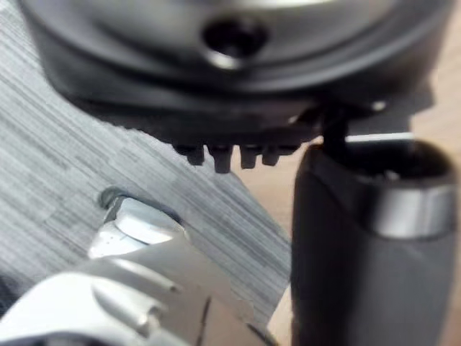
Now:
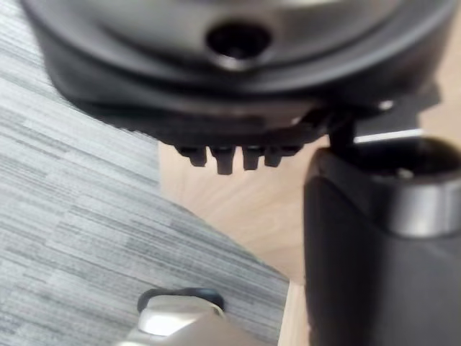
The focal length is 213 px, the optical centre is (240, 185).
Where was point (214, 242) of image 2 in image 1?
[247, 204]
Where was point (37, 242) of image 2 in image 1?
[104, 159]
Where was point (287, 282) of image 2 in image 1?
hidden
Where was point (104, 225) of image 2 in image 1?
[161, 161]
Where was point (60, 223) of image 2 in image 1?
[125, 148]
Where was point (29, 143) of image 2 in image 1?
hidden
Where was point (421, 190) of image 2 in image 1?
moved
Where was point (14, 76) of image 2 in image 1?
out of view
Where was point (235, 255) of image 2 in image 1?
[263, 222]
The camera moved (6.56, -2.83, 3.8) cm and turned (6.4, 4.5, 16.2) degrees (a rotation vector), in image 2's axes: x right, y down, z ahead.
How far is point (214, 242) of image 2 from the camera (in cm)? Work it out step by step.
Match in image 1: (247, 204)
Lens distortion: small
With the camera's turn undone = (247, 204) rotated by (-6.4, -4.5, -16.2) degrees = (239, 228)
Shift in x = 239 - 214 = 25 px
Pixels from centre = 239 - 240 = -1 px
Depth = (focal length * move right - pixels from centre * move ahead) / shift = (213 * 6.56 - (-1) * 3.8) / 25 = (1397.28 - (-3.8)) / 25 = 1401.08 / 25 = 56.0 cm
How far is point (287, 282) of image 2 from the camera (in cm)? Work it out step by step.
Match in image 1: hidden, so can't triangulate
Depth by eye ≈ 58.1 cm
